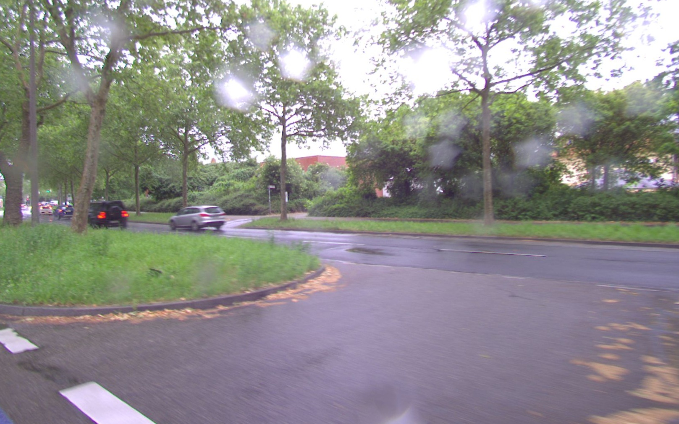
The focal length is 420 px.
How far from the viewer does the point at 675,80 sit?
13.7 meters

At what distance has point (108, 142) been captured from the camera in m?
34.2

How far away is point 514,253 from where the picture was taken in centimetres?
1268

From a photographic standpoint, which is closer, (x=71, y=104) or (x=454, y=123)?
(x=454, y=123)

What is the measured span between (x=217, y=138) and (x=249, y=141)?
487 cm

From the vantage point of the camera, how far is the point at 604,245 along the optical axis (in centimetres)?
1428

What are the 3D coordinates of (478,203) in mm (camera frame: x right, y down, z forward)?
(8752, -539, 27090)

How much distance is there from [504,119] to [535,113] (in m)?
1.69

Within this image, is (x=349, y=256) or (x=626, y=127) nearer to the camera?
(x=349, y=256)

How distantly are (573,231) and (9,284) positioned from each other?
16508 millimetres

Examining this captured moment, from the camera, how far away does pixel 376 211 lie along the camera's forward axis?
28.8m

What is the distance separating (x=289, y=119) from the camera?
27.3 meters

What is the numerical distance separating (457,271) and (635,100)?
16894 millimetres

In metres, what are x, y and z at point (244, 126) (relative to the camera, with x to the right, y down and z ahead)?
(-6.61, -5.75, 28.57)

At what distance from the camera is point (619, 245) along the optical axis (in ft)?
45.9

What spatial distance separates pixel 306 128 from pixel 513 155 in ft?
41.7

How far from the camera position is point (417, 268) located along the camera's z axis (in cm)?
1038

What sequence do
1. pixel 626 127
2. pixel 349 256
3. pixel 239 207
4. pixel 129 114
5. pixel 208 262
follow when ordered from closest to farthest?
pixel 208 262, pixel 349 256, pixel 626 127, pixel 129 114, pixel 239 207

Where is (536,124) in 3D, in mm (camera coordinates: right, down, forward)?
(10409, -4505, 22615)

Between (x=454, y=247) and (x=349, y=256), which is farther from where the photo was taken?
(x=454, y=247)

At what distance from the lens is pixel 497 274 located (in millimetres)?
9389

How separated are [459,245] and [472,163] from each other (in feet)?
31.2

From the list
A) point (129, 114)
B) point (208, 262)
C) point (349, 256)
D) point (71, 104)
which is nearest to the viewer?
point (208, 262)
